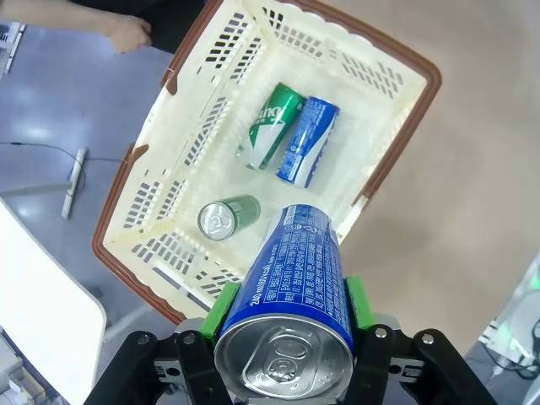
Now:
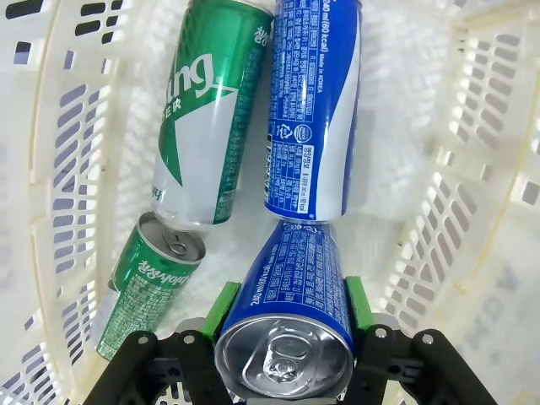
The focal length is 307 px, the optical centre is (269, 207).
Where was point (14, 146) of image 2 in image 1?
[200, 107]
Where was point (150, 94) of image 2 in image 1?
[248, 111]
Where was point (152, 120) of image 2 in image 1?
[246, 122]
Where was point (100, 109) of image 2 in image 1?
[225, 109]
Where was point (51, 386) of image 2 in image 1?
[147, 213]
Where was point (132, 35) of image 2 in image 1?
[248, 83]
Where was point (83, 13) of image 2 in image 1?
[234, 71]
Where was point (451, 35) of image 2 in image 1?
[391, 116]
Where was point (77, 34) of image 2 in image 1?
[230, 78]
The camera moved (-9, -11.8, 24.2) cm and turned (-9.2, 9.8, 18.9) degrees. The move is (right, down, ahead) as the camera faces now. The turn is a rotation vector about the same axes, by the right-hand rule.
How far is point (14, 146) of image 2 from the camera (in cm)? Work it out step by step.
Match in image 1: (200, 107)
Lens distortion: too large to triangulate
Depth by eye ~ 10.0 cm
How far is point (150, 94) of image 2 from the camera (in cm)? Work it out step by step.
Match in image 1: (248, 111)
Lens distortion: too large to triangulate
Depth by eye ~ 19.2 cm
